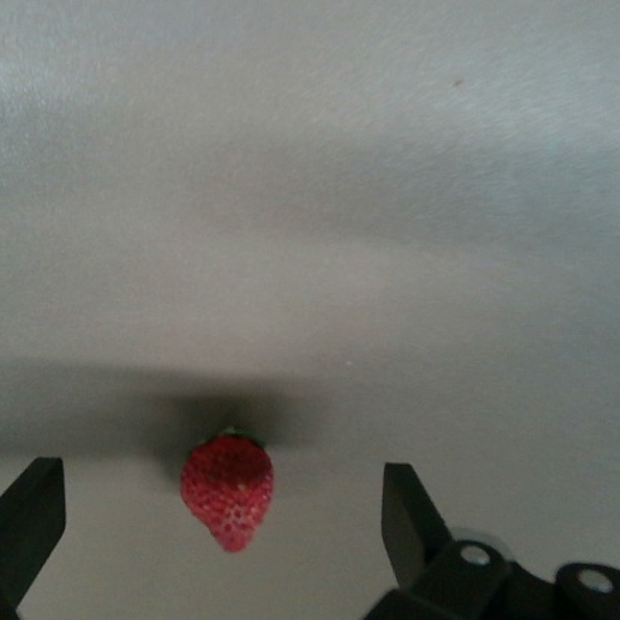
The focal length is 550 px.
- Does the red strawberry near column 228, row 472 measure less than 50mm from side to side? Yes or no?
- Yes.
